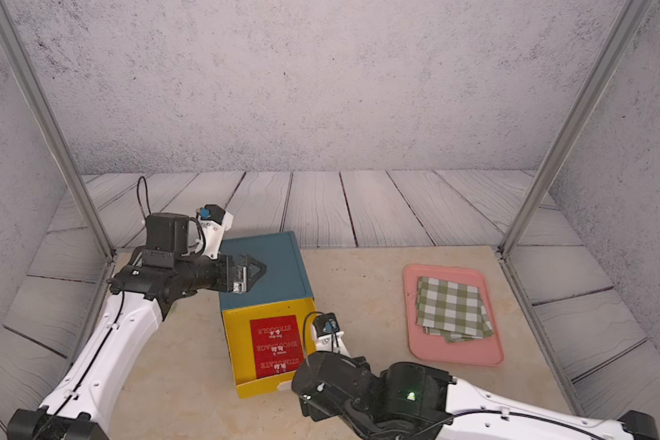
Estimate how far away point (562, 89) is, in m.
0.92
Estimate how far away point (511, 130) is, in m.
0.99
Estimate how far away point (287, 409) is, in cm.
92.3
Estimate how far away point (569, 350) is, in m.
1.02
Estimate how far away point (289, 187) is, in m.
1.12
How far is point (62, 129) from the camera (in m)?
0.99
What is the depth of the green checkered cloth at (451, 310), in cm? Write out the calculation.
Actual size: about 18.3 cm
Opposite edges: (414, 305), (488, 315)
Size in the image = sqrt((488 - 414)^2 + (315 - 305)^2) = 75 px
Focal length: about 420 px
Depth = focal length * actual size / size in the image = 420 * 18.3 / 75 = 102.5 cm
